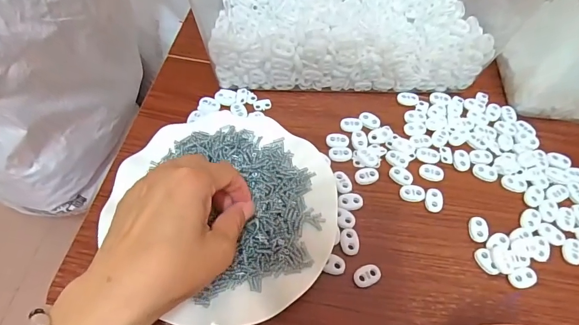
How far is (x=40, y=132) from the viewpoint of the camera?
1.886 feet

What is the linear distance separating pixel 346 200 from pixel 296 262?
0.077 m

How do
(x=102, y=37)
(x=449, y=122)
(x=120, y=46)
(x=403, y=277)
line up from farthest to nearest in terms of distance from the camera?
(x=120, y=46), (x=102, y=37), (x=449, y=122), (x=403, y=277)

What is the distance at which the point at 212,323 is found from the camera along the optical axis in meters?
0.268

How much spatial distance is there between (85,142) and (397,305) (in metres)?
0.608

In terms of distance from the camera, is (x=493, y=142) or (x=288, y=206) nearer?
(x=288, y=206)

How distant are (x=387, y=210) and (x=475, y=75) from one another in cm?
17.1

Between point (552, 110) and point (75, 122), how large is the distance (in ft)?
2.221

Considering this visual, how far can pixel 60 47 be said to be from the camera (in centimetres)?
49.7

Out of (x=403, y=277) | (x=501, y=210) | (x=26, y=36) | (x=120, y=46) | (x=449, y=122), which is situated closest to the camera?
(x=403, y=277)

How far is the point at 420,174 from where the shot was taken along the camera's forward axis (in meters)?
0.350

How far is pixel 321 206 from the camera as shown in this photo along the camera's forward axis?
31.3 centimetres

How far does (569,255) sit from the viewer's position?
0.314m

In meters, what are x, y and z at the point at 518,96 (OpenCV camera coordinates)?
(0.238, -0.068, 0.384)

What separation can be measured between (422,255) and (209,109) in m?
0.246

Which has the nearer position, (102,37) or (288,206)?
(288,206)

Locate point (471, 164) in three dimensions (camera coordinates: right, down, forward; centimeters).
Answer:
(17.6, 0.2, 35.8)

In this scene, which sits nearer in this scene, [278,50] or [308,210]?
[308,210]

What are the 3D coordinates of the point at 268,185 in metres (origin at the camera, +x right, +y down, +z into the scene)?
(-0.019, 0.020, 0.320)

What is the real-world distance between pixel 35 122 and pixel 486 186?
60.7 cm

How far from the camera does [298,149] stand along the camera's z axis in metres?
0.341

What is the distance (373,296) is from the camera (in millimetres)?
295

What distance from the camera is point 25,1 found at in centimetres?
41.3
